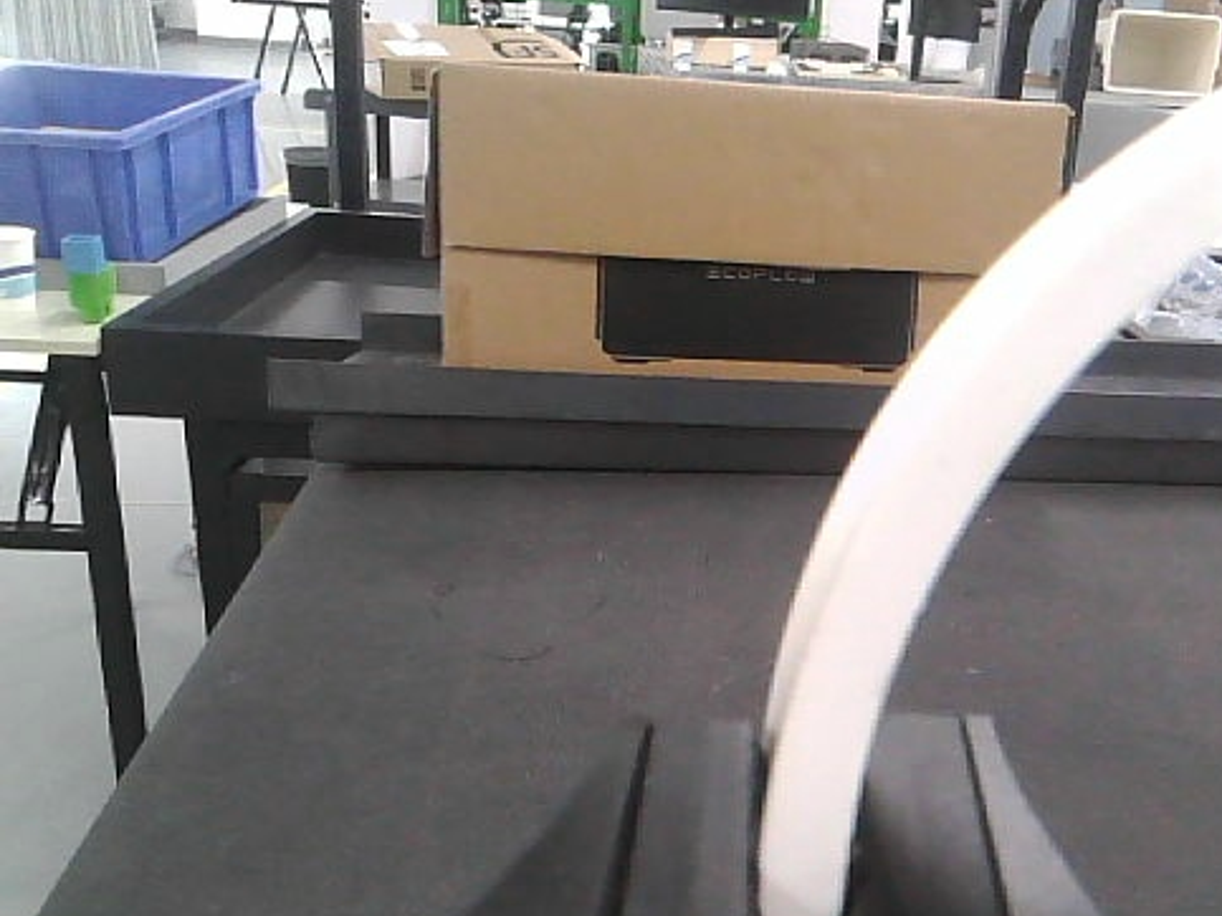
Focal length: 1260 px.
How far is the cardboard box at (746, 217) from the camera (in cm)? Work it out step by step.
True size ~ 20.7 cm
Endpoints: (738, 378), (754, 87)
Size in the image = sqrt((754 - 738)**2 + (378 - 87)**2) = 291 px
Depth = focal length * true size / size in the image = 1260 * 20.7 / 291 = 89.6 cm
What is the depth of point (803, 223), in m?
0.905
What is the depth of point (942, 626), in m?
0.754
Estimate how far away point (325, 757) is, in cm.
59.9
